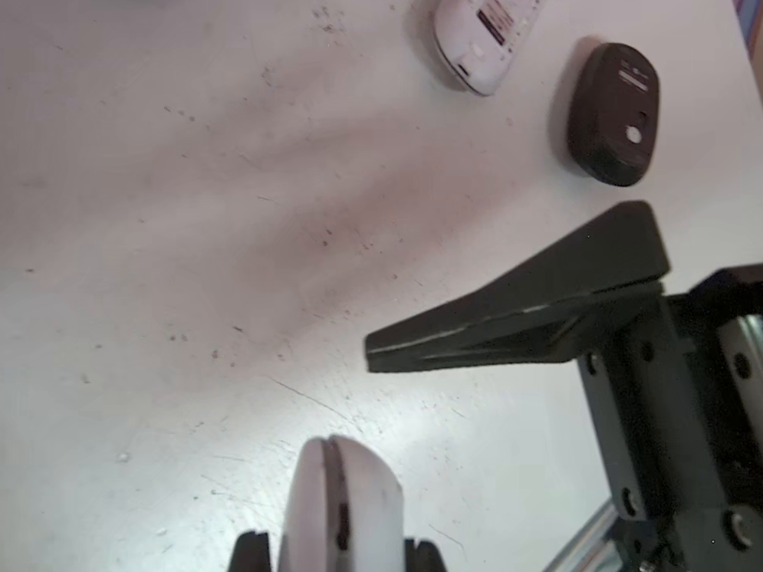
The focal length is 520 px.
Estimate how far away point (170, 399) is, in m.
0.234
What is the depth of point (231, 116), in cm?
25.1
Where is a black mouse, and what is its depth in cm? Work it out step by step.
Position in the image: (615, 100)
Edges: (604, 181), (625, 44)
Apparent span = √((625 − 604)² + (181 − 44)²) = 139 px
Real span ≈ 9.0 cm
Depth = focal length × real span / apparent span = 520 × 9.0 / 139 = 33.7 cm
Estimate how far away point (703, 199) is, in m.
0.418
